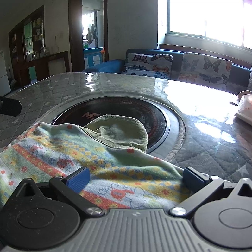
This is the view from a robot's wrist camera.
Query: what is distance between point (33, 87) and the patterned garment at (105, 167)
A rough figure will do. Answer in a sentence.
Result: A string stretched from point (33, 87) to the patterned garment at (105, 167) would measure 63 cm.
Query: Estimate, in the real 3D scene, the distance from point (23, 183) to point (134, 60). A rough figure will do. Answer in a sentence.
Result: distance from point (23, 183) to point (134, 60) is roughly 191 cm
Query: Which is further off, point (63, 192) or the patterned garment at (105, 167)? Answer in a sentence.
Result: Looking at point (63, 192) and the patterned garment at (105, 167), the one further back is the patterned garment at (105, 167).
Query: Estimate the distance between the camera and point (133, 179). A rough figure will do. Answer in a sentence.
Result: Looking through the camera, point (133, 179) is about 14 cm away.
Query: What's the depth to point (33, 87)? A rough figure will do. Answer in a sentence.
Result: In this image, the depth of point (33, 87) is roughly 57 cm.
Query: What depth does the camera see point (23, 183) at? A rough figure will do. Answer in a sentence.
Result: The distance from the camera to point (23, 183) is 6 cm.
Query: What's the camera depth reading for point (185, 50)? A rough figure will do. Answer in a sentence.
Result: From where the picture was taken, point (185, 50) is about 180 cm away.
